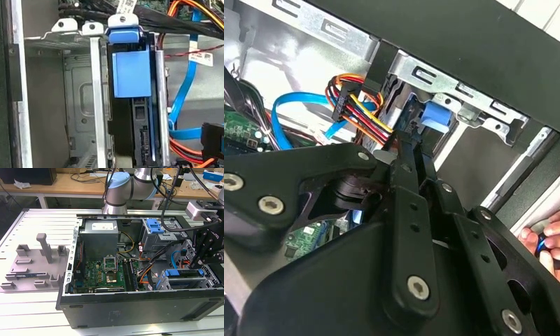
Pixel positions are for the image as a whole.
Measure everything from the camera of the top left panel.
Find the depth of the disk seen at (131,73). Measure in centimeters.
It's roughly 17.2 centimeters from the lens.
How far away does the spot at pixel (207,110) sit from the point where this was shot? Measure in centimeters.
Depth: 32.2 centimeters.
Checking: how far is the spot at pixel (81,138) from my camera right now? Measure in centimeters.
Roughly 33.6 centimeters.
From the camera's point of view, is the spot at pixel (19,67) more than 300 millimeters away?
No.
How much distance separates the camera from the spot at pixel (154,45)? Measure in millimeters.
The spot at pixel (154,45) sits about 181 millimeters away.
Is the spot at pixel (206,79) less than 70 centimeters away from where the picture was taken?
Yes.
